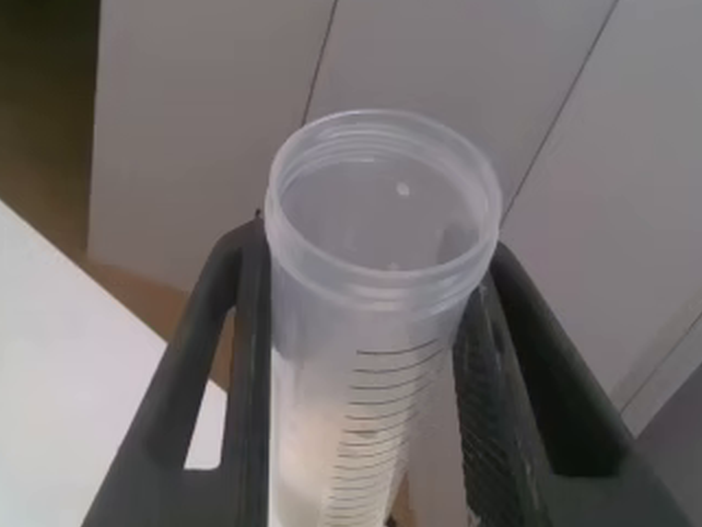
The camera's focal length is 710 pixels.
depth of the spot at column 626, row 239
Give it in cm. I'd estimate 84.7 cm.
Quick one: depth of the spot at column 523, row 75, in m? Somewhere near 1.031 m.
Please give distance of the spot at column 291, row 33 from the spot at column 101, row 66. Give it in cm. It comes to 39.2 cm.
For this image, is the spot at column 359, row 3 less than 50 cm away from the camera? No
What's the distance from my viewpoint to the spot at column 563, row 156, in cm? 99.8 cm or so.
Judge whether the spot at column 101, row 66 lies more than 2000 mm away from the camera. No
